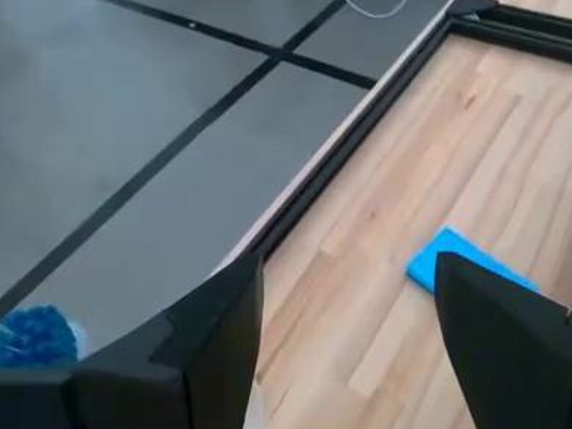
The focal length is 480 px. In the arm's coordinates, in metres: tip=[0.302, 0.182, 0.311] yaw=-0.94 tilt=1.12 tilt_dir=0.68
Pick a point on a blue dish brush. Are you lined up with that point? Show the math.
Blue dish brush: pixel (34, 338)
Spot straight below the gripper: below the picture
Error right in the picture ≈ -0.164 m
Error up in the picture ≈ 0.053 m
Picture right, in the arm's axes = (cos(yaw), sin(yaw)) = (cos(-0.94), sin(-0.94)) = (0.590, -0.808)
Picture up, in the arm's axes = (-sin(yaw), cos(yaw)) = (0.808, 0.590)
Move = error right × picture right + error up × picture up = -0.164 × (0.590, -0.808) + 0.053 × (0.808, 0.590) = (-0.054, 0.164) m
New position = tip + move = (0.302, 0.182) + (-0.054, 0.164) = (0.248, 0.346) m
Distance to move = √((-0.054)² + 0.164²) = 0.173 m
Lined up (within 0.02 m)? 0.173 ≥ 0.02, so no
